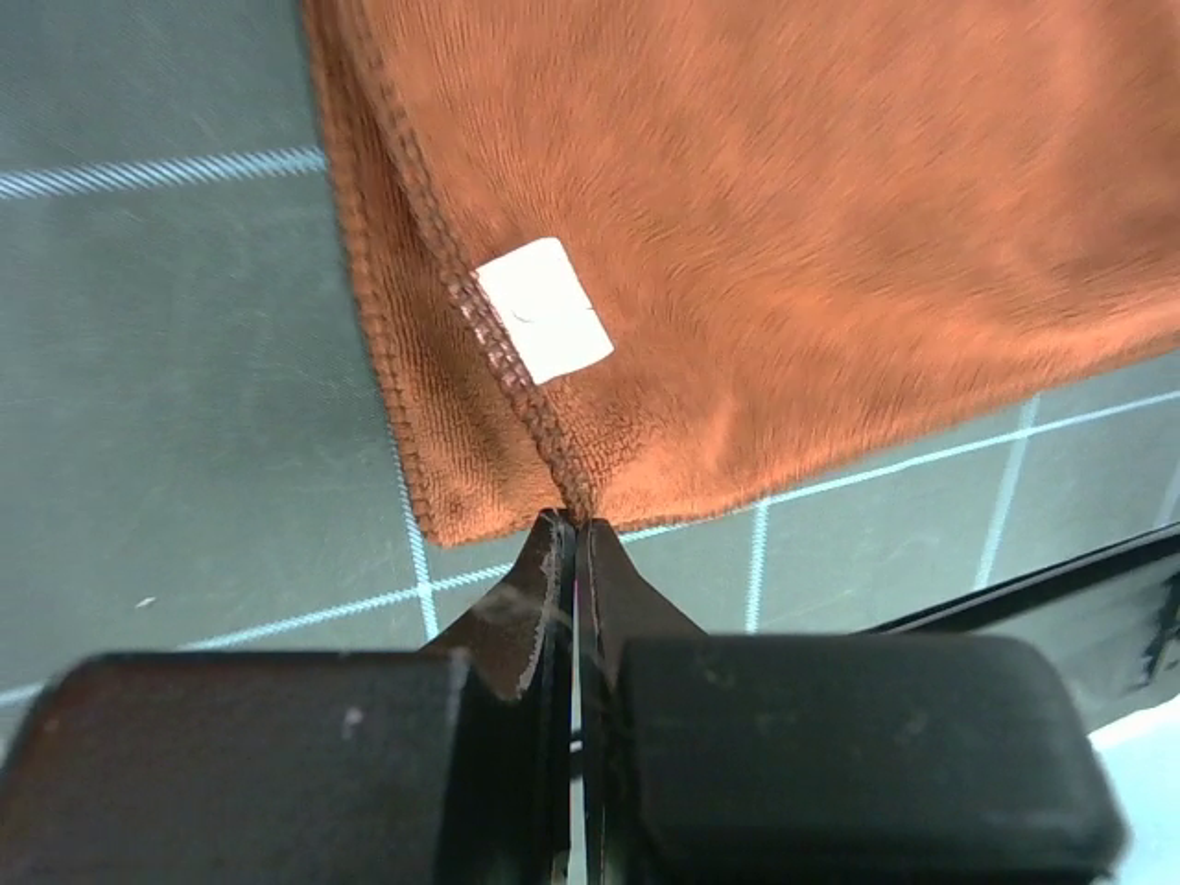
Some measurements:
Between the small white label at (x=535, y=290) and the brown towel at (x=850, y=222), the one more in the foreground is the small white label.
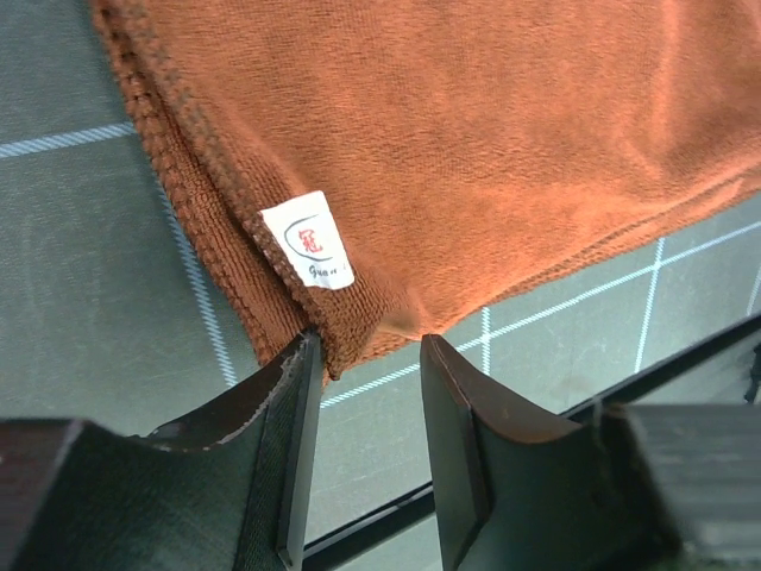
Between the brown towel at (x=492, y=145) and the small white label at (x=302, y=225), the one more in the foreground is the small white label.
